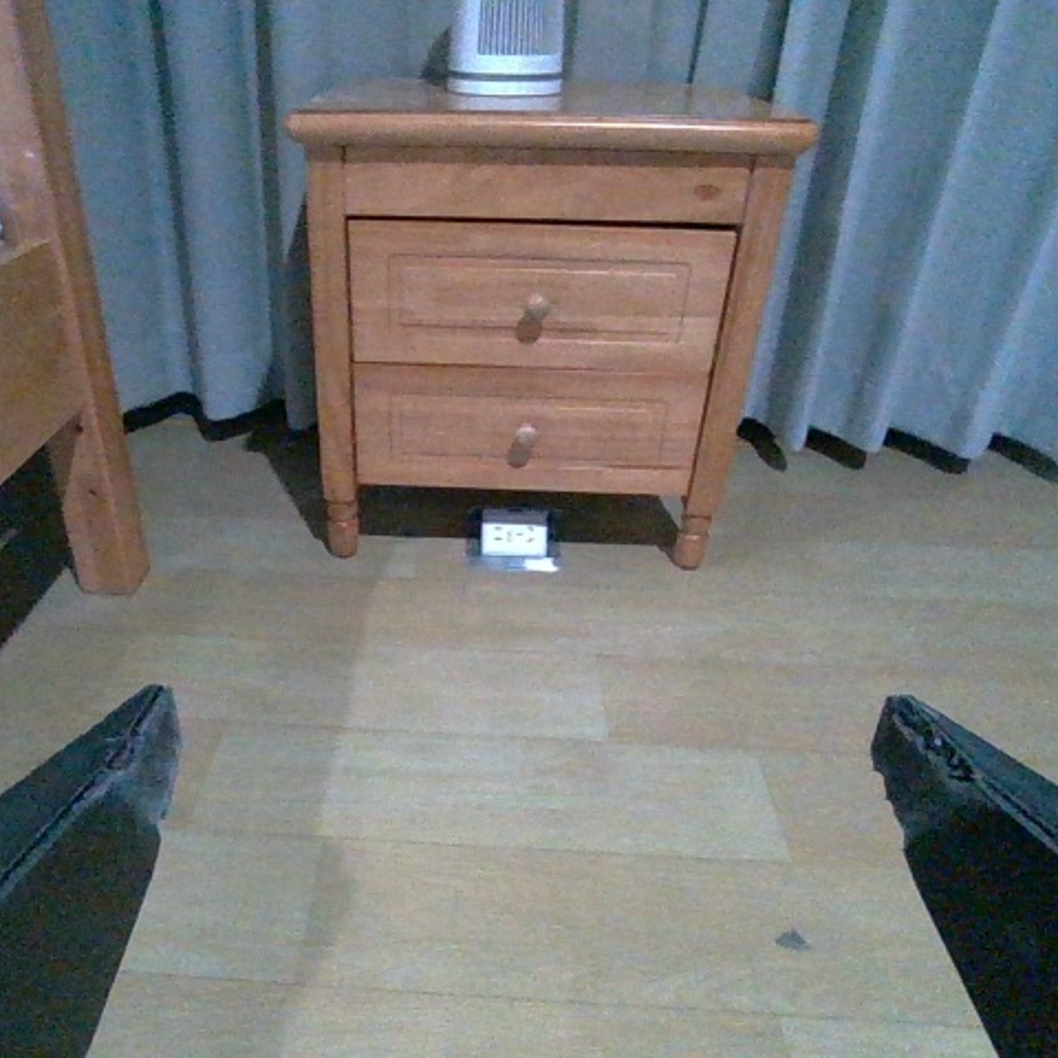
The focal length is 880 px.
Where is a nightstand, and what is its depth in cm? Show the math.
Location: (541, 270)
Edges: (314, 315), (757, 329)
Size in the image = sqrt((757 - 314)^2 + (329 - 315)^2) = 443 px
True size ≈ 43.6 cm
Distance = focal length * true size / size in the image = 880 * 43.6 / 443 = 86.6 cm
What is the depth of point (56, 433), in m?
0.855
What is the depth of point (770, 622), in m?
0.976
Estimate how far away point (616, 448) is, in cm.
93.3
